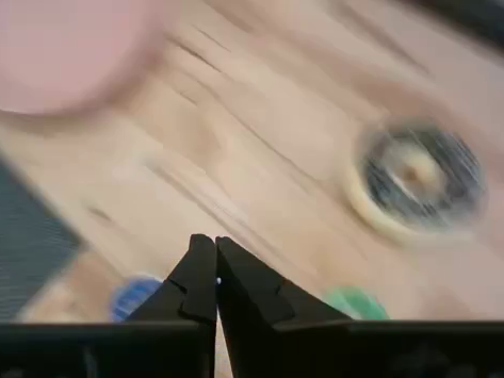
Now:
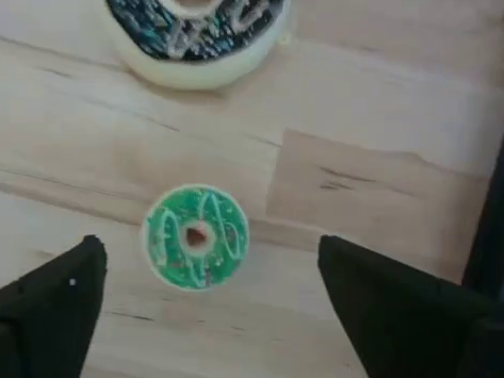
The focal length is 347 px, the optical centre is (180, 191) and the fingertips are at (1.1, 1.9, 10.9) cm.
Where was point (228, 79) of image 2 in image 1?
[410, 234]
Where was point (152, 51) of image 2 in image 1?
[376, 198]
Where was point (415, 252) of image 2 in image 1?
out of view
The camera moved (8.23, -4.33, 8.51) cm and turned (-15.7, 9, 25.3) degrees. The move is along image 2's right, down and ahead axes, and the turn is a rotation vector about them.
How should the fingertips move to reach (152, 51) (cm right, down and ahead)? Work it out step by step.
Match in image 1: (376, 198)
Lens distortion: small
Corrected for the turn = (376, 198) rotated by (15.7, -9, -25.3) degrees = (285, 33)
Disparity in x = 285 - 152 = 133 px
Pixels from centre = 285 - 180 = 105 px
Depth = (focal length × move right - pixels from centre × move ahead) / disparity = (347 × 8.23 - 105 × 8.51) / 133 = (2855.81 - 893.55) / 133 = 1962.26 / 133 = 14.8 cm
Right of the camera = (x - centre x) × depth / focal length = (152 - 180) × 14.8 / 347 = -1.2 cm
Down from the camera = (y - centre y) × depth / focal length = (51 - 191) × 14.8 / 347 = -6.0 cm
From the fingertips = (right, down, depth) - fingertips = (-1.2, -6.0, 14.8) - (1.1, 1.9, 10.9) = (-2.3, -7.9, 3.9) cm
Between the fingers? no
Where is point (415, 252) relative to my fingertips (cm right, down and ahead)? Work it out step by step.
Match in image 1: out of view, so can't triangulate
Depth ≈ 17.1 cm
Right of the camera ≈ 11.7 cm
Down from the camera ≈ 3.1 cm
From the fingertips = (right, down, depth) - fingertips = (11.7, 3.1, 17.1) - (1.1, 1.9, 10.9) = (10.6, 1.2, 6.2) cm
Between the fingers? no
